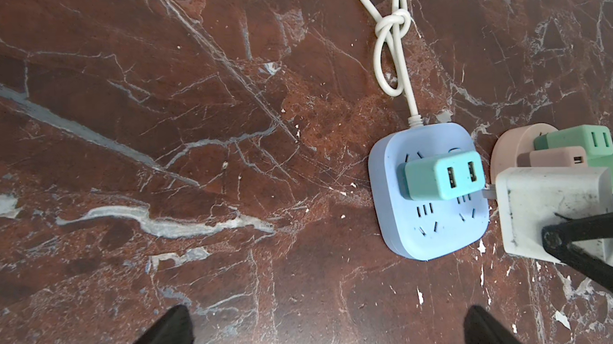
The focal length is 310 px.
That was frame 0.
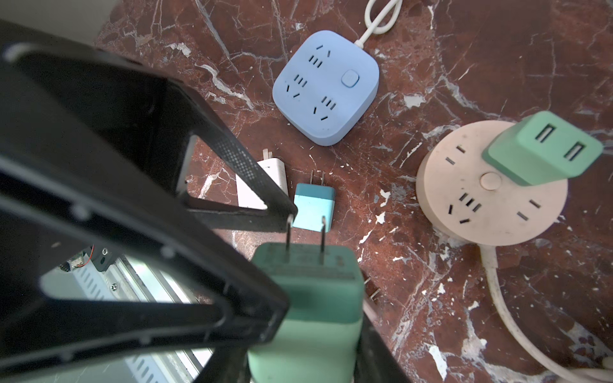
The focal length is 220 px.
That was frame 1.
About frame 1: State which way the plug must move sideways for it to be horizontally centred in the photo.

Left

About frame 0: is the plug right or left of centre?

Right

